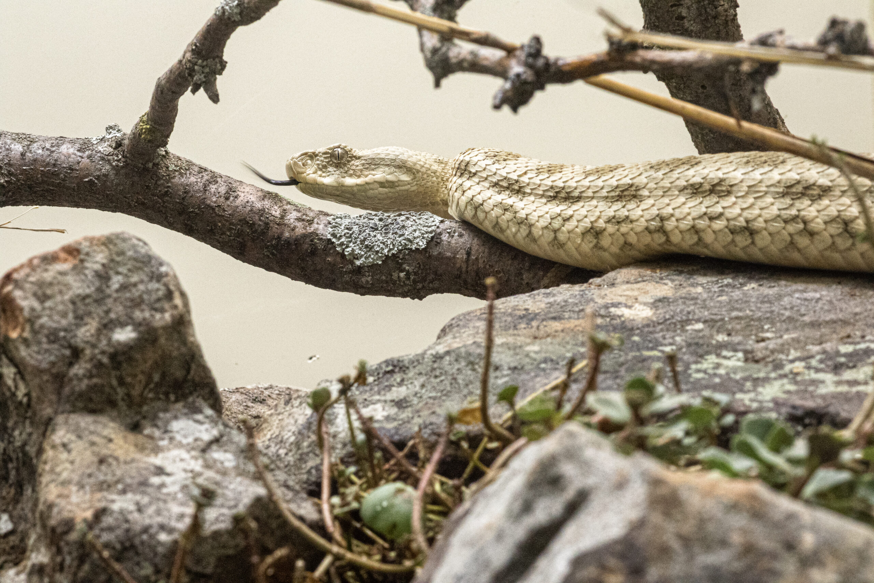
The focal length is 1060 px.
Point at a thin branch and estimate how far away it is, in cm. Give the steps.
Pixel: (303, 526)
Opposite edges: (245, 435), (408, 572)
Span in pixels = √((408 - 245)² + (572 - 435)²) = 213 px
Actual span ≈ 6.8 cm
Distance from the camera = focal length · actual span / span in pixels = 1060 · 6.8 / 213 = 33.8 cm
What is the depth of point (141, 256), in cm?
38.7
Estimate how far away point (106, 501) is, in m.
0.348
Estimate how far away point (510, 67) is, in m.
0.380
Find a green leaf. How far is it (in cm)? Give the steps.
Pixel: (759, 453)
Opposite edges: (732, 437), (796, 473)
Span in pixels = √((796 - 732)² + (473 - 437)²) = 73 px
Actual span ≈ 2.1 cm
Distance from the camera = focal length · actual span / span in pixels = 1060 · 2.1 / 73 = 30.5 cm
